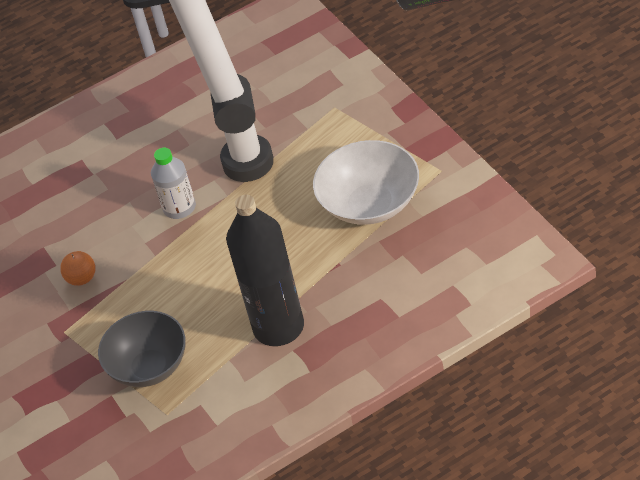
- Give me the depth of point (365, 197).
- around 285 centimeters
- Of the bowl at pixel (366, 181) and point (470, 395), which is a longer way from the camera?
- point (470, 395)
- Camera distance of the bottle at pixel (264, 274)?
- around 253 centimeters
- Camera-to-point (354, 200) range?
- around 285 centimeters
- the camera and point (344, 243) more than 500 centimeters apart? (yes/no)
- no
